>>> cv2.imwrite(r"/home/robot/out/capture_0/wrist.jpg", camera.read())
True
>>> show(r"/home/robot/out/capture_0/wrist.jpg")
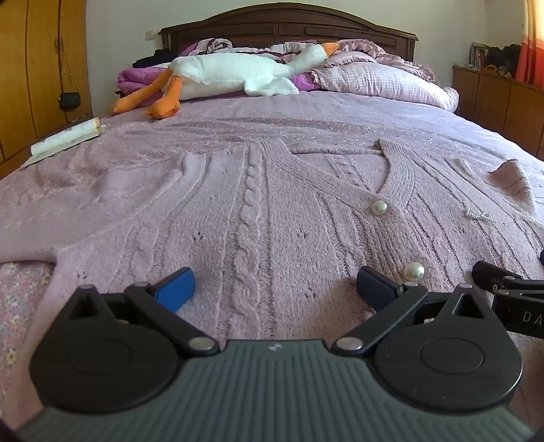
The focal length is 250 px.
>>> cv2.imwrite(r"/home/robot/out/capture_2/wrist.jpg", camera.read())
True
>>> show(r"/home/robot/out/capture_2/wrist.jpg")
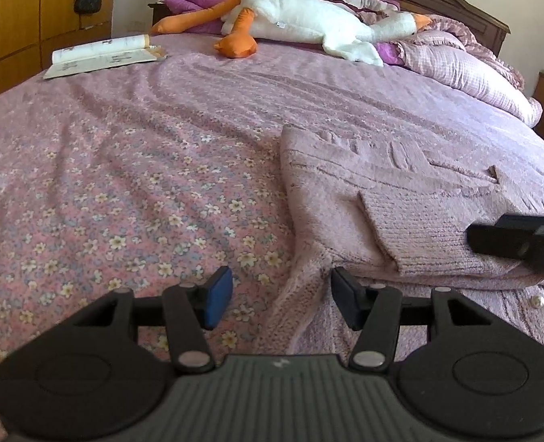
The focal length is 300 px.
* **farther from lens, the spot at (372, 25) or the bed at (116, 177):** the spot at (372, 25)
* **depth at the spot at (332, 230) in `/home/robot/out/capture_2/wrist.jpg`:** 18 centimeters
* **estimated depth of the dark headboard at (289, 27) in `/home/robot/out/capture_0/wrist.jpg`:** 159 centimeters
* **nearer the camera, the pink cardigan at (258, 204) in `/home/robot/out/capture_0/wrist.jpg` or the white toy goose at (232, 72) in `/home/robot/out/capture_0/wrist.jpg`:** the pink cardigan
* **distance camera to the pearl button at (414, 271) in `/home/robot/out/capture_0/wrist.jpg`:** 14 centimeters
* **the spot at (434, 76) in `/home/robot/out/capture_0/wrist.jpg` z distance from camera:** 104 centimeters
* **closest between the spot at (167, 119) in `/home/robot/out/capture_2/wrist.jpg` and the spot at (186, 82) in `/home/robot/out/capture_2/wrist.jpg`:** the spot at (167, 119) in `/home/robot/out/capture_2/wrist.jpg`
